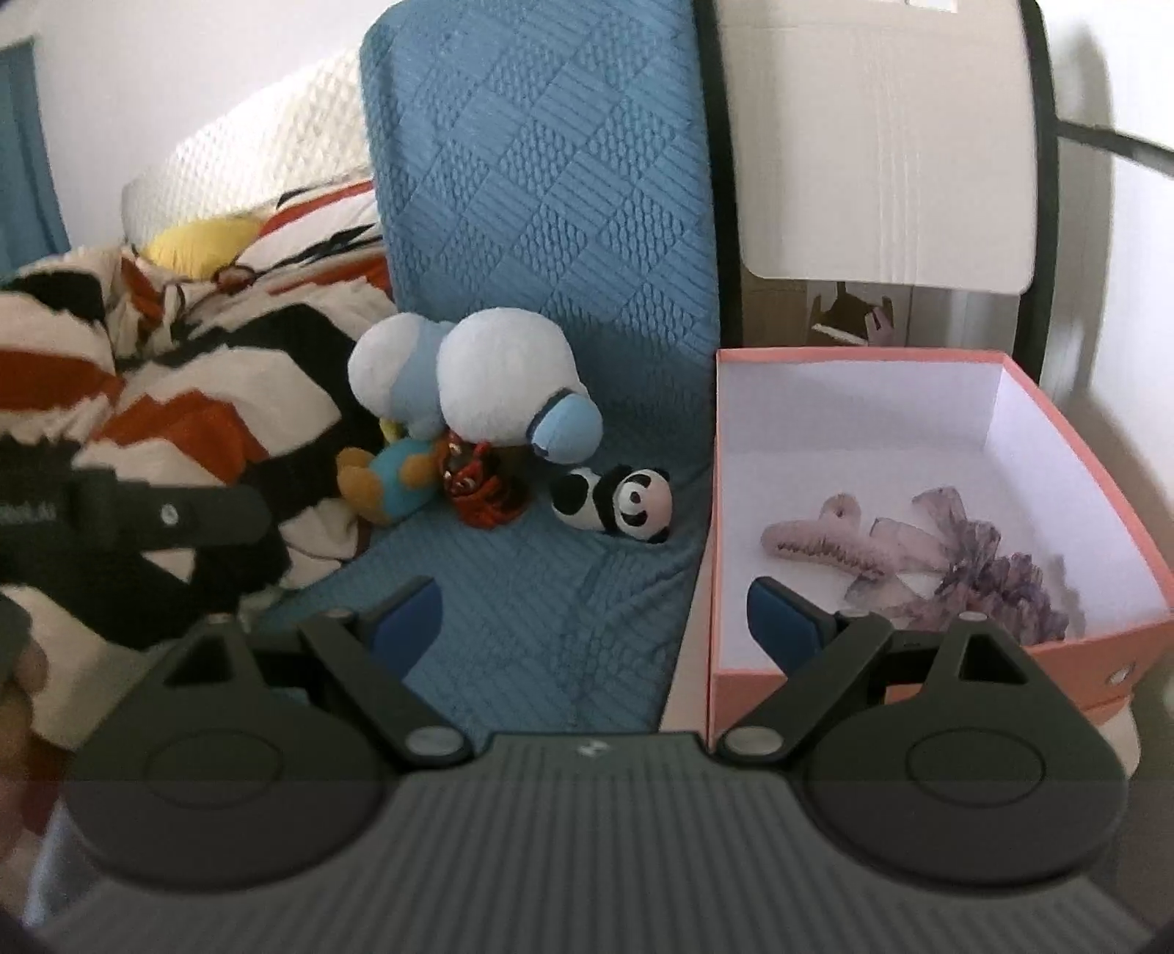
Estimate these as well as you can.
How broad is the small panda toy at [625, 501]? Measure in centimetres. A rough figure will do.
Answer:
6 centimetres.
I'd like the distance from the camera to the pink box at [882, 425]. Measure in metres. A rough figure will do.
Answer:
0.48 metres.
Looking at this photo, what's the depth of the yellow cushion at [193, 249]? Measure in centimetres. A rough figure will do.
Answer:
112 centimetres.
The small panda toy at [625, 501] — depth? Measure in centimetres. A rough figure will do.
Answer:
44 centimetres.
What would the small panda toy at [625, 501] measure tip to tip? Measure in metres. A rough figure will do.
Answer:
0.10 metres.
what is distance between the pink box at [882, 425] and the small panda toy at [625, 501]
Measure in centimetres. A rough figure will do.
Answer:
28 centimetres.
